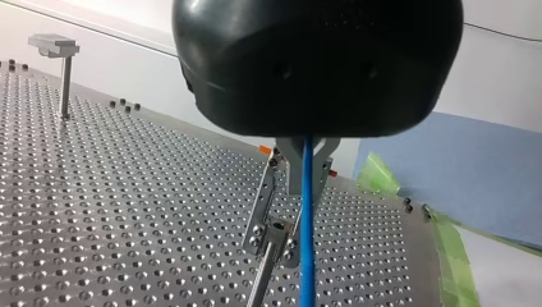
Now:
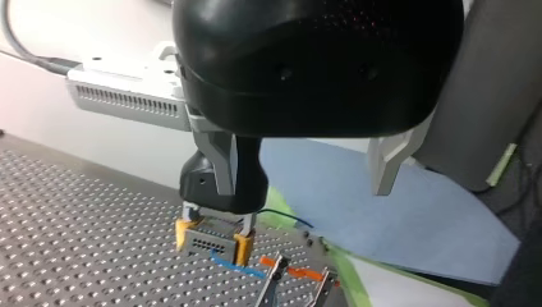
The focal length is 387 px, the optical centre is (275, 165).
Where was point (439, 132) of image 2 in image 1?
out of view
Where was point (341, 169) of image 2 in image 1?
[463, 141]
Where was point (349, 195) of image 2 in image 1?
[469, 166]
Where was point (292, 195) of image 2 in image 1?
[399, 165]
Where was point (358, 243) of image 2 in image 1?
[472, 215]
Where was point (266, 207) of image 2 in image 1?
[365, 174]
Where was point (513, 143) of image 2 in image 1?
out of view
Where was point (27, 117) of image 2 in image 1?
[168, 103]
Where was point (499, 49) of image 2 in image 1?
out of view
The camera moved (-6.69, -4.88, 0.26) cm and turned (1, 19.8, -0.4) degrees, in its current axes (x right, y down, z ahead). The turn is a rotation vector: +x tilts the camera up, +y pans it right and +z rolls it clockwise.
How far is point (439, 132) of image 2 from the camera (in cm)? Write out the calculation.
In image 1: out of view, so can't triangulate
Estimated depth: about 124.8 cm
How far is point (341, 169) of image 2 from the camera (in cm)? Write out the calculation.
In image 1: (463, 141)
Lens distortion: small
Corrected for the turn = (463, 141) rotated by (-1, -19.8, 0.4) degrees = (316, 151)
Shift in x = 316 - 341 = -25 px
Pixels from centre = 316 - 275 = 41 px
Depth = (focal length * move right - pixels from centre * move ahead) / shift = (387 * (-6.69) - 41 * 0.26) / (-25) = (-2589.03 - 10.66) / (-25) = -2599.69 / (-25) = 104.0 cm
